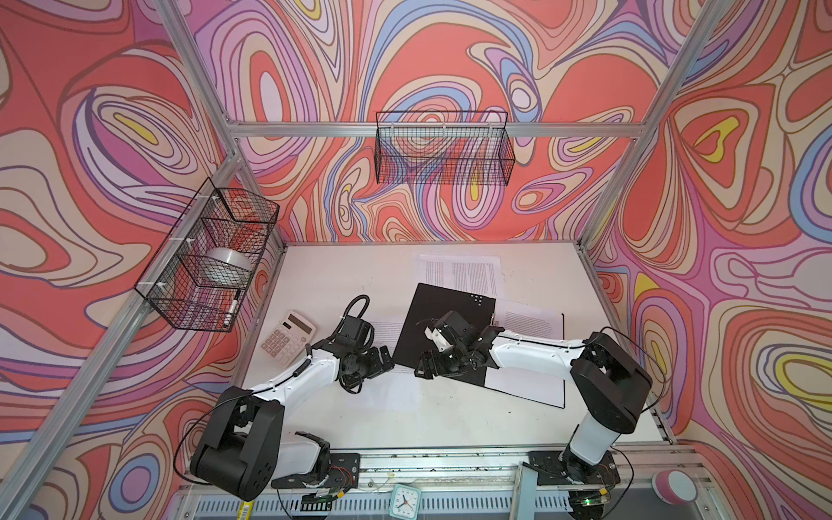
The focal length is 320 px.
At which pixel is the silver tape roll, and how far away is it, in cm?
(230, 266), 70.8 cm
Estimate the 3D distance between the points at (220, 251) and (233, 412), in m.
0.460
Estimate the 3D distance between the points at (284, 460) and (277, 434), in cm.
12.6
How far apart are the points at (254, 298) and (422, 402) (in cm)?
66.8
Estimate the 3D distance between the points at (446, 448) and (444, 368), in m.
0.201
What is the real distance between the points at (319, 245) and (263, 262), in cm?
22.0
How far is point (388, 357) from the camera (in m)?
0.813
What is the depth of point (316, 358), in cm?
59.3
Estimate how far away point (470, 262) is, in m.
1.175
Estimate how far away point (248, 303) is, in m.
1.048
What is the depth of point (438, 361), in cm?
78.5
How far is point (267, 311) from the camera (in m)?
1.033
